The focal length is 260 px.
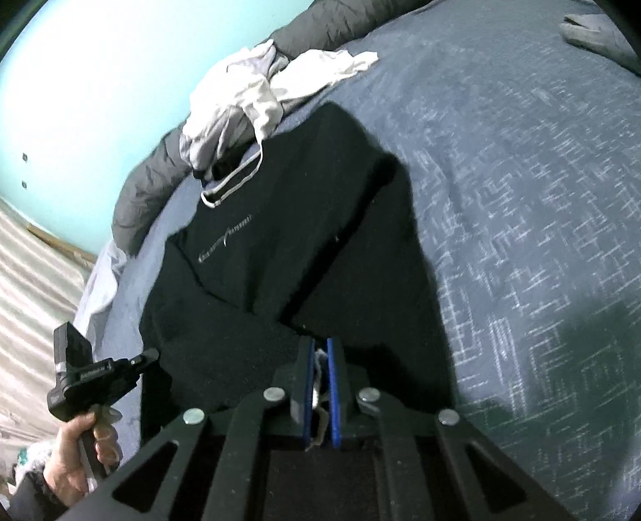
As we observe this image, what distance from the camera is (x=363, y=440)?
0.059 metres

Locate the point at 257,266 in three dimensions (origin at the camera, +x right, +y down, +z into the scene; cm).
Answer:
(-5.8, 0.5, 23.1)

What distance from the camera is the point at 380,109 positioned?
255mm

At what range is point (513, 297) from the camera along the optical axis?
0.321 ft

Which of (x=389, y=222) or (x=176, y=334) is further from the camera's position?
(x=176, y=334)

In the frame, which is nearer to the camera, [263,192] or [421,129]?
[421,129]

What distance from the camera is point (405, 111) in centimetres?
22.5

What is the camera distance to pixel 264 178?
334mm

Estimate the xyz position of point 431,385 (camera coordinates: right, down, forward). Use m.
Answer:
(0.052, 0.057, 0.101)

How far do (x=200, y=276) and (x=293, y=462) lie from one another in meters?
0.264

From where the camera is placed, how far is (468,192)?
0.468 ft

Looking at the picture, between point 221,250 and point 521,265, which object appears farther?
point 221,250

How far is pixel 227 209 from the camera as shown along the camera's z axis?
1.205ft

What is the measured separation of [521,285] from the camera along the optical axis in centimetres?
9.7

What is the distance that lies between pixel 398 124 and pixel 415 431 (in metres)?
0.252

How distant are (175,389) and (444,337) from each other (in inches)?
10.86

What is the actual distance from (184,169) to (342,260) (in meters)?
0.871

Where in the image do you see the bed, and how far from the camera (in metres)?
(529,193), 0.110 metres
